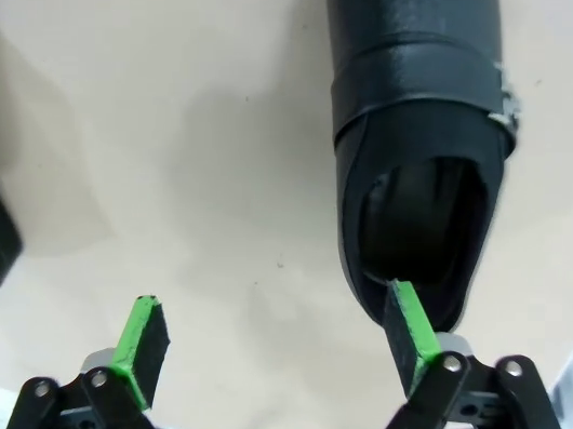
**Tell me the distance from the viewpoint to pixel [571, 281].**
27cm

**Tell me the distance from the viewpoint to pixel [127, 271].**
30cm

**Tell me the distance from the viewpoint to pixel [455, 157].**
12cm

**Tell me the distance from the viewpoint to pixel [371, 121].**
13cm

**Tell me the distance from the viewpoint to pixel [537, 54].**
18cm

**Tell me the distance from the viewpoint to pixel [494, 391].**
9cm

